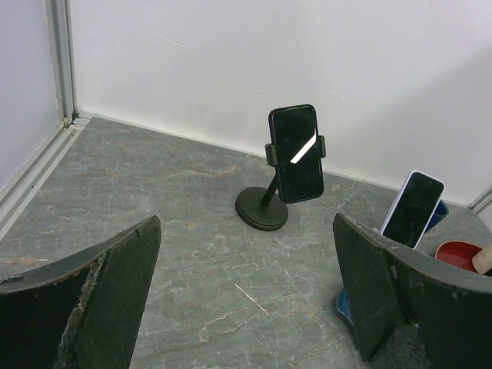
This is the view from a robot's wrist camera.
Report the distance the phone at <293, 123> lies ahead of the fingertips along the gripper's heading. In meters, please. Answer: roughly 0.285 m
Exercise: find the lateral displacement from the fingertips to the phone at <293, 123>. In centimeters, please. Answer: 6.8 cm right
